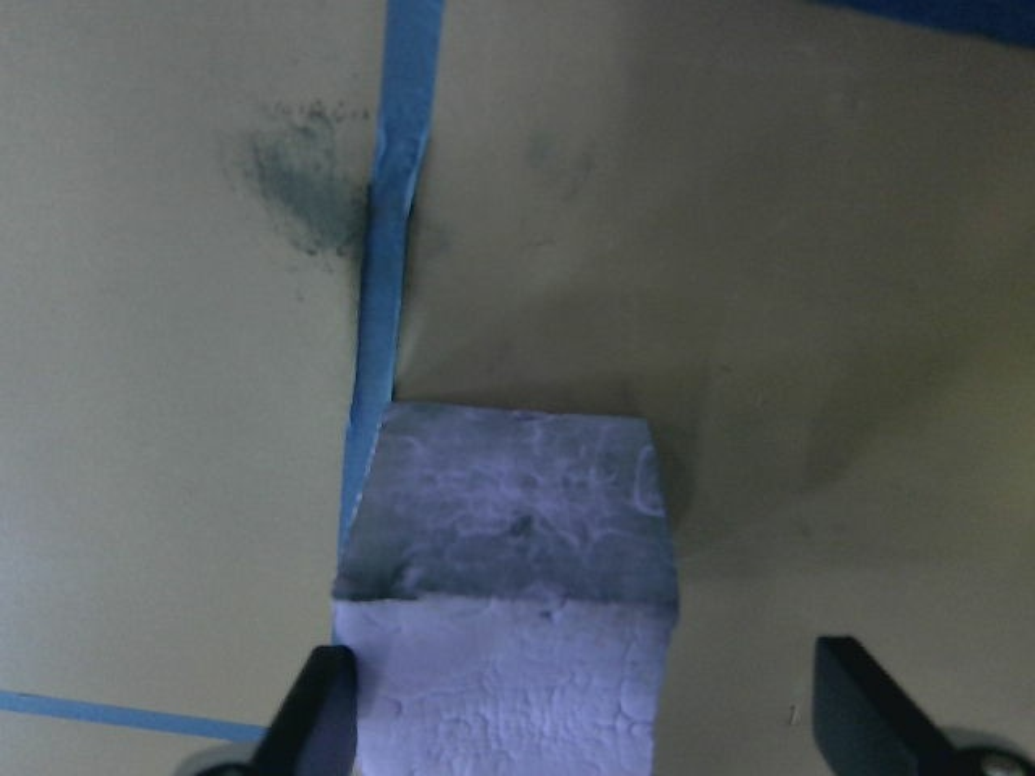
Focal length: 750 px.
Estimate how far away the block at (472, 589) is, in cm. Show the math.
Physical span ≈ 5.9 cm
Endpoints: (335, 589), (676, 589)
Span in pixels = 676 − 335 = 341 px
Distance from the camera = focal length × physical span / span in pixels = 750 × 5.9 / 341 = 13.0 cm
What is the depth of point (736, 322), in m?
0.165
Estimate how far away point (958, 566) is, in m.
0.201
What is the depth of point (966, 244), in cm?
15.5
